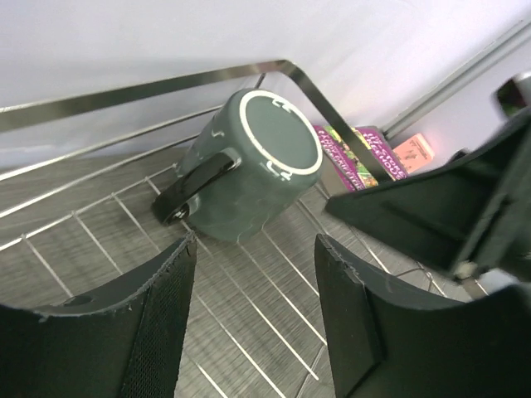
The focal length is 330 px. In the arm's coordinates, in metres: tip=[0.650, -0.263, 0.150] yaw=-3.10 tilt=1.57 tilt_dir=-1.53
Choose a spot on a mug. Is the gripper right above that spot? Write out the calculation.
Mug: pixel (255, 157)
Going straight down, the gripper lands at: (164, 319)
Gap right in the image ≈ 0.001 m
Gap up in the image ≈ 0.061 m
Image right, in the arm's axes = (cos(yaw), sin(yaw)) = (cos(-3.10), sin(-3.10)) = (-0.999, -0.042)
Image up, in the arm's axes = (-sin(yaw), cos(yaw)) = (0.042, -0.999)
Move = gap right × image right + gap up × image up = 0.001 × (-0.999, -0.042) + 0.061 × (0.042, -0.999) = (0.002, -0.061) m
Goal = tip + move = (0.650, -0.263) + (0.002, -0.061) = (0.652, -0.324) m
Distance to move = √(0.002² + (-0.061)²) = 0.061 m
Lined up (within 0.02 m)? 0.061 ≥ 0.02, so no
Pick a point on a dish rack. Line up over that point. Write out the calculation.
Dish rack: pixel (78, 224)
Going straight down, the gripper lands at: (164, 319)
Gap right in the image ≈ -0.073 m
Gap up in the image ≈ 0.049 m
Image right, in the arm's axes = (cos(yaw), sin(yaw)) = (cos(-3.10), sin(-3.10)) = (-0.999, -0.042)
Image up, in the arm's axes = (-sin(yaw), cos(yaw)) = (0.042, -0.999)
Move = gap right × image right + gap up × image up = -0.073 × (-0.999, -0.042) + 0.049 × (0.042, -0.999) = (0.075, -0.046) m
Goal = tip + move = (0.650, -0.263) + (0.075, -0.046) = (0.725, -0.309) m
Distance to move = √(0.075² + (-0.046)²) = 0.088 m
Already lined up (within 0.02 m)? 0.088 ≥ 0.02, so no
